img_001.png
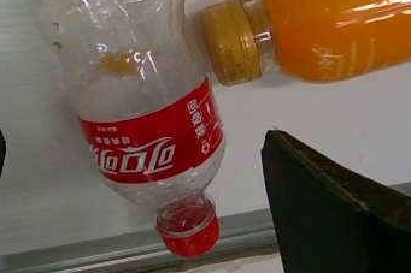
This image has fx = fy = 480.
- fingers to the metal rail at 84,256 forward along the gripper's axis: 1 cm.
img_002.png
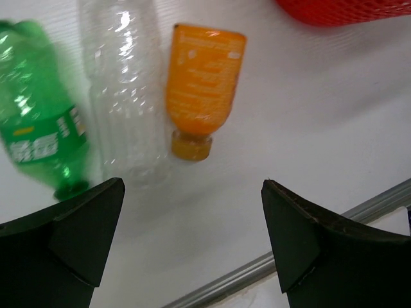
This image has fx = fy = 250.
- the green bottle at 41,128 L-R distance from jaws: Left: 11 cm.
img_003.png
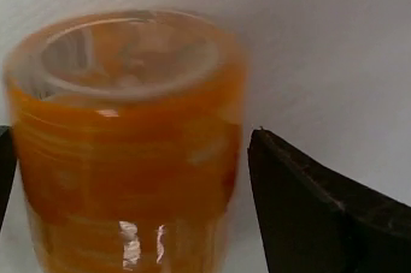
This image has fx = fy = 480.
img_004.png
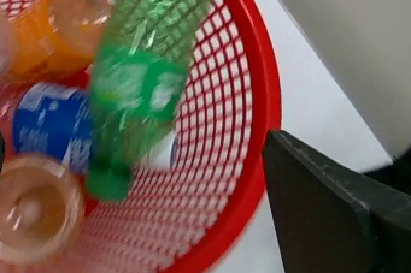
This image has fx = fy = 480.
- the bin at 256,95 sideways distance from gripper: Right: 7 cm.
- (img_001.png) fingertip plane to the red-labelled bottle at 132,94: 3 cm.
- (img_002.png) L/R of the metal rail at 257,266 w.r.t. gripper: Right.
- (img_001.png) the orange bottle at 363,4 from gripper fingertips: 12 cm.
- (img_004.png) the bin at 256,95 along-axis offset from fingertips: 11 cm.
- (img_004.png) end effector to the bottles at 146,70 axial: 10 cm.
